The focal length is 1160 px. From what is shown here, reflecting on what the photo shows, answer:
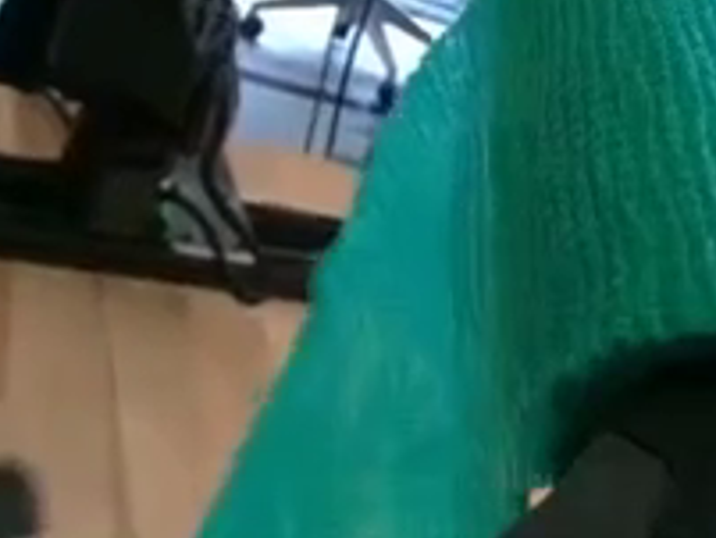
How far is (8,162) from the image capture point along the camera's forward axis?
2.296 ft

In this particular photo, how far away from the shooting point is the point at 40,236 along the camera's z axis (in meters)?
0.666

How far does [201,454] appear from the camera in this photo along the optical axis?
0.590 metres

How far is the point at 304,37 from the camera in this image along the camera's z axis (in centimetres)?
324.8

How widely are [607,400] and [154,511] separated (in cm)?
48.8

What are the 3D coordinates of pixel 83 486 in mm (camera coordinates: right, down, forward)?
(-109, 90, 550)

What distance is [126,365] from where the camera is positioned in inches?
24.63

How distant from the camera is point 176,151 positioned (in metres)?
0.670

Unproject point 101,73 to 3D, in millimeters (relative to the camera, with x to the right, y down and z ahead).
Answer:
(-123, -100, 624)

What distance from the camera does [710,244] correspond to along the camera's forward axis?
0.288 feet

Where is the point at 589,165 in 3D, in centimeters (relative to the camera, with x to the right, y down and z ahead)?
(2.0, -0.9, 10.0)

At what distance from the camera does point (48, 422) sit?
57.6 cm

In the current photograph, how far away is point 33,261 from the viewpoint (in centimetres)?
66.8
